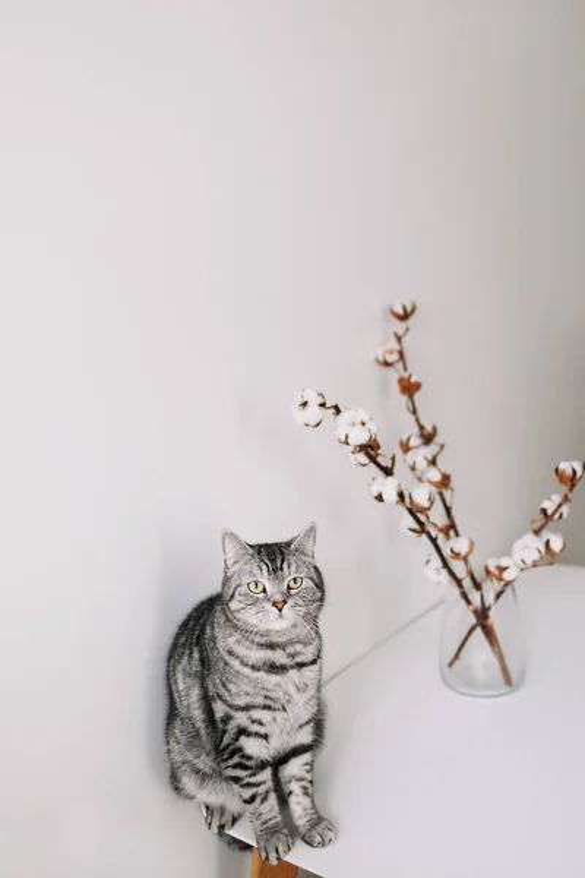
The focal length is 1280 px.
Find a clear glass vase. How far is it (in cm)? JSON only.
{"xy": [483, 647], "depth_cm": 172.8}
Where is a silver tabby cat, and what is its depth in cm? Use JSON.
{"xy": [252, 695], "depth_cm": 142.3}
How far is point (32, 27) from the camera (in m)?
1.30
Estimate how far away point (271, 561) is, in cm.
144.1
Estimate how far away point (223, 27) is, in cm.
151.9
